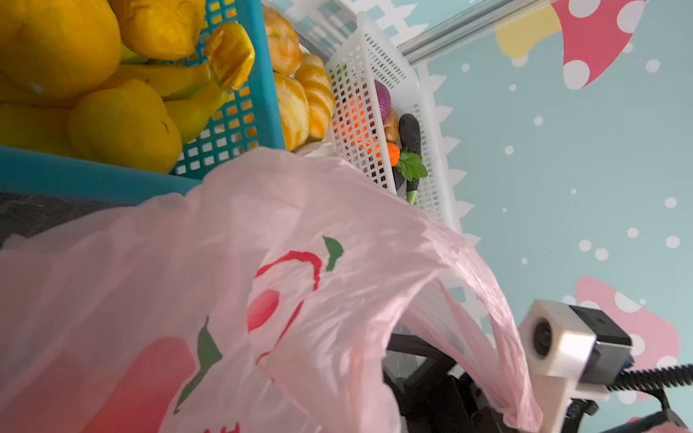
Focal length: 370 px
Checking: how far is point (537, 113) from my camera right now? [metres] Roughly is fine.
That's 0.63 metres.
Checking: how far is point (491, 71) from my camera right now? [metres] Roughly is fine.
That's 0.68 metres.
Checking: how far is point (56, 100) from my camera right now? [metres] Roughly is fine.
That's 0.24 metres.
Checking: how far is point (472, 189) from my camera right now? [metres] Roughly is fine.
That's 0.69 metres.
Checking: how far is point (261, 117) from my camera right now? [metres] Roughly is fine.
That's 0.31 metres.
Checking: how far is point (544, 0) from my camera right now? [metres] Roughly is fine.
That's 0.64 metres.
